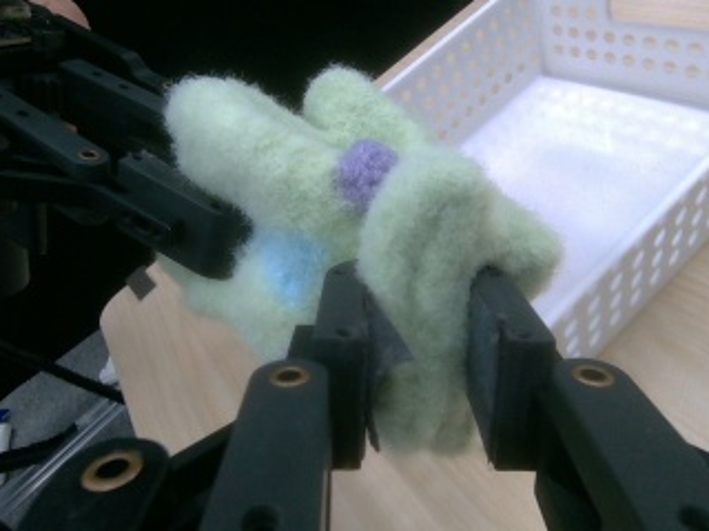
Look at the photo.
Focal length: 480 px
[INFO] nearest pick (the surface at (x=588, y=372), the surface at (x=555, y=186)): the surface at (x=588, y=372)
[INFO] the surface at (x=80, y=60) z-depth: 172 millimeters
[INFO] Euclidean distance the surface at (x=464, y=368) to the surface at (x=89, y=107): 160 millimeters
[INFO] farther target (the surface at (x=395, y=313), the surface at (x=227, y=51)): the surface at (x=227, y=51)
